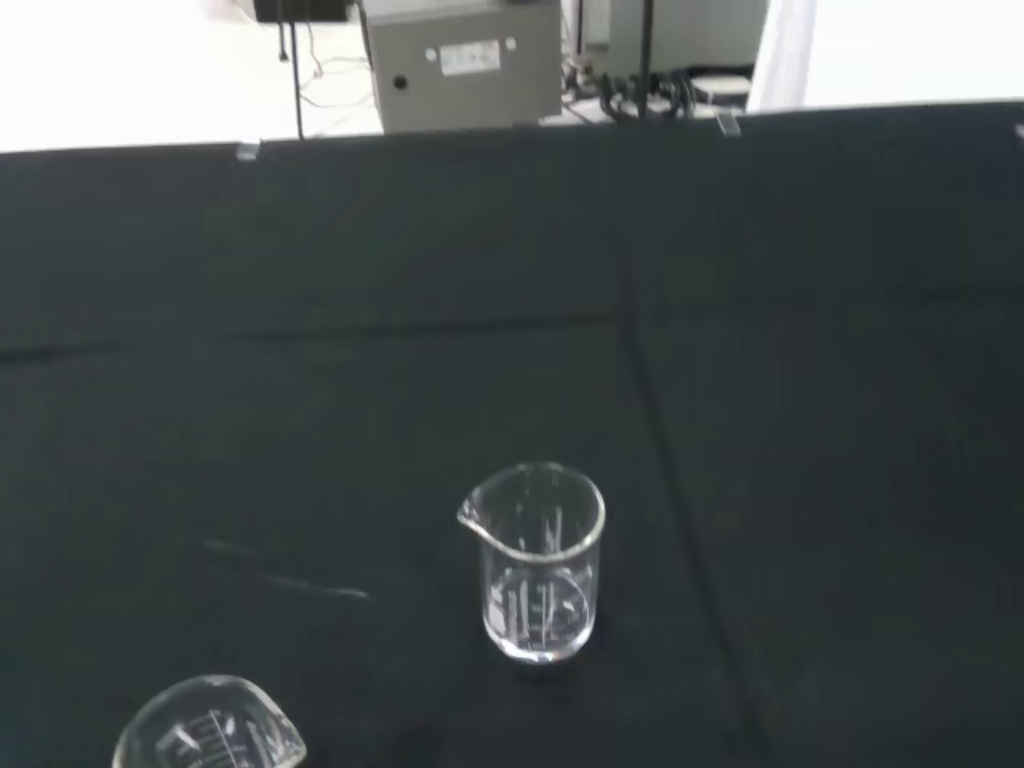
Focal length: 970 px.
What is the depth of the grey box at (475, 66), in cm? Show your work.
Actual span: about 43.8 cm
Edges: (373, 66), (560, 66)
Span in pixels = 560 - 373 = 187 px
Distance from the camera = focal length * actual span / span in pixels = 970 * 43.8 / 187 = 227.2 cm
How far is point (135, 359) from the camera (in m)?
0.755
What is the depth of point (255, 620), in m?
0.572
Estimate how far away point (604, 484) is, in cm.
64.9
